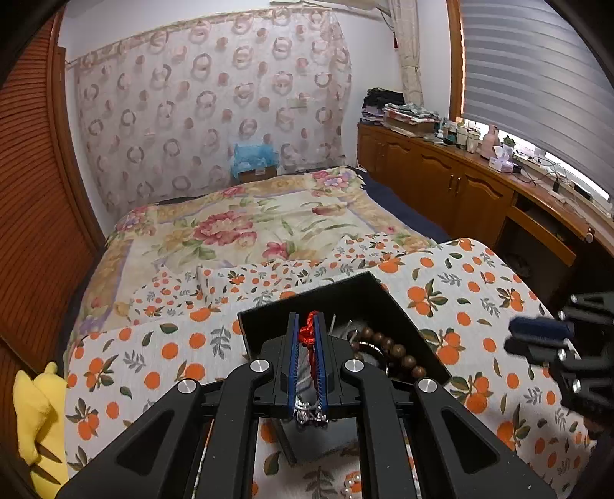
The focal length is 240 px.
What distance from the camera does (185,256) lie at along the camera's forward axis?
80.3 centimetres

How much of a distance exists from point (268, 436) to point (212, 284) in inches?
19.50

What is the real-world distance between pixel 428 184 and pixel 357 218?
0.83 meters

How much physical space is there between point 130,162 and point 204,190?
2.357 feet

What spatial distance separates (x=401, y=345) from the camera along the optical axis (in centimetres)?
18.6

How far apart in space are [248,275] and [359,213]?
571 mm

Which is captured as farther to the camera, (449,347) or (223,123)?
(223,123)

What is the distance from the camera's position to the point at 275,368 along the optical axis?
82mm

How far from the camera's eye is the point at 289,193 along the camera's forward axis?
3.865 ft

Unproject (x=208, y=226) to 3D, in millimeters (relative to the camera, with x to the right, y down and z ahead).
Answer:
(-433, -154, 972)

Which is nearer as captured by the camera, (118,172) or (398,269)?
(398,269)

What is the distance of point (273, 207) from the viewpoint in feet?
3.50

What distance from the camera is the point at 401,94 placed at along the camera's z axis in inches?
61.51

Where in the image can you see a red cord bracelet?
(307, 334)

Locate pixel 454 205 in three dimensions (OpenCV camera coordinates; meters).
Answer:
(0.925, -0.345, 1.237)

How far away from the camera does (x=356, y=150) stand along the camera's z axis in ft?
6.77

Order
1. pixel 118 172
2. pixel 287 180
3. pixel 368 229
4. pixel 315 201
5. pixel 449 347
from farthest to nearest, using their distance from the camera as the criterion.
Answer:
pixel 118 172, pixel 287 180, pixel 315 201, pixel 368 229, pixel 449 347

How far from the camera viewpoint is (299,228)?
91.3 cm

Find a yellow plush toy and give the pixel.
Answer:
(34, 414)
